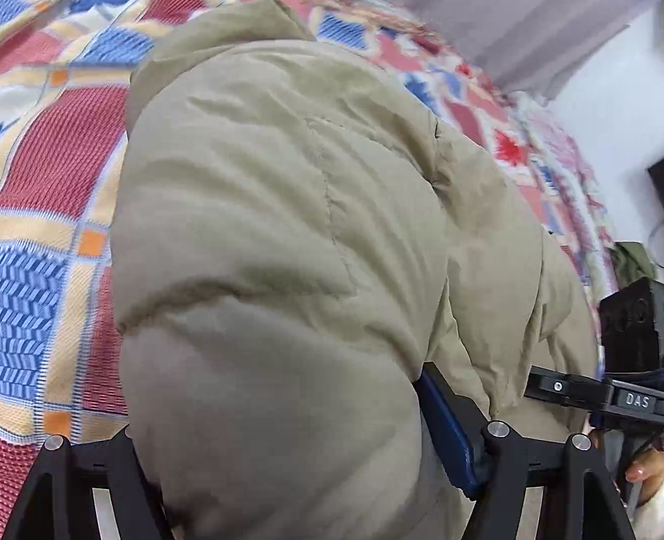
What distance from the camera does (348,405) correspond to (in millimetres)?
77

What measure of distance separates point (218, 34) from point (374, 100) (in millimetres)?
78

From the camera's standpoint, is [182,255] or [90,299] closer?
[182,255]

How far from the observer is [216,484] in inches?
2.46

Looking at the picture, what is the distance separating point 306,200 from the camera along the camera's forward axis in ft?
0.284

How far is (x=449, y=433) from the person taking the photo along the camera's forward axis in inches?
3.07

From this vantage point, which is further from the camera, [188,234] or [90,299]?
[90,299]

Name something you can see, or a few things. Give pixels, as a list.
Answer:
- patchwork bedspread (14,222)

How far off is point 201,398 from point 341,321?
0.137 feet

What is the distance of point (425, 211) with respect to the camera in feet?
0.362

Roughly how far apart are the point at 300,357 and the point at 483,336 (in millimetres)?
85

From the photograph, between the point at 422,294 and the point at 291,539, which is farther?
the point at 422,294

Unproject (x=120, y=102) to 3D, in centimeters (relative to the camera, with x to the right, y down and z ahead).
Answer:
(-18.9, -15.6, 20.4)

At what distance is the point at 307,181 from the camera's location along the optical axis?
8.8 centimetres

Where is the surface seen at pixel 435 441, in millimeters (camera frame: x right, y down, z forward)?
(34, 55, 86)

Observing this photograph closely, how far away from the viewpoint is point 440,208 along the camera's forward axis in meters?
0.118

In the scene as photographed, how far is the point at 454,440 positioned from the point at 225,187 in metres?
0.097

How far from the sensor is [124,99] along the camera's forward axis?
20.6 cm
